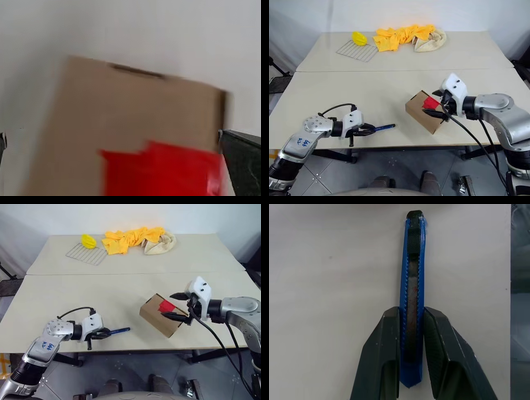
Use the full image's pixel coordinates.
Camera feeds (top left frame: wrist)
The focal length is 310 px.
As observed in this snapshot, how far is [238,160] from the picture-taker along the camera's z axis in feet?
0.300

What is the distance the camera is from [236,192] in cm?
9.2

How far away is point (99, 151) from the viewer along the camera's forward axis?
125 millimetres

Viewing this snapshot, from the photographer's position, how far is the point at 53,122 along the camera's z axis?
13.2 cm

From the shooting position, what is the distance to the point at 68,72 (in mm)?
152
